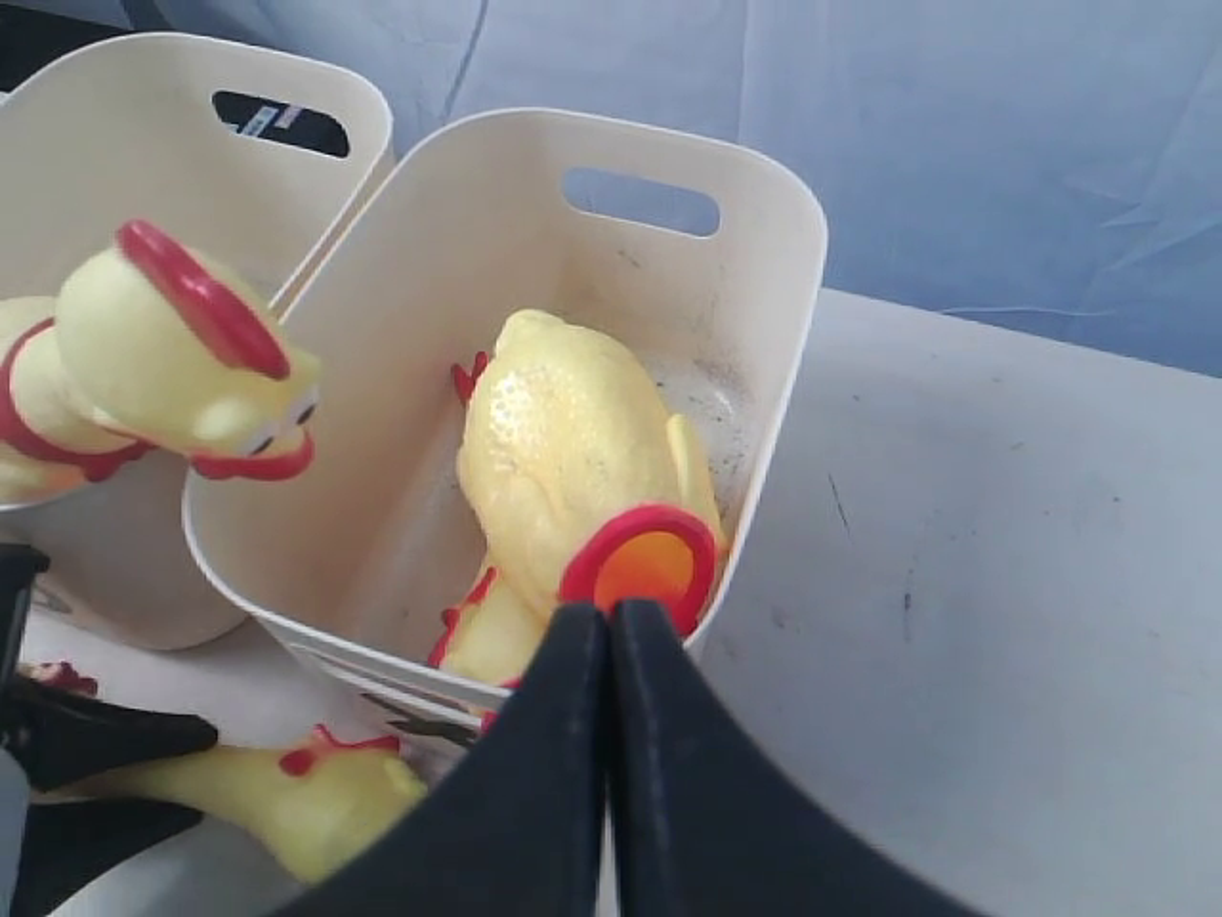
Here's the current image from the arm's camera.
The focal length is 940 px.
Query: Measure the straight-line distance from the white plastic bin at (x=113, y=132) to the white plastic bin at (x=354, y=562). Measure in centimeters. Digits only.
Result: 24.2
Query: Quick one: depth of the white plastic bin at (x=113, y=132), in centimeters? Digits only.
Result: 45.6
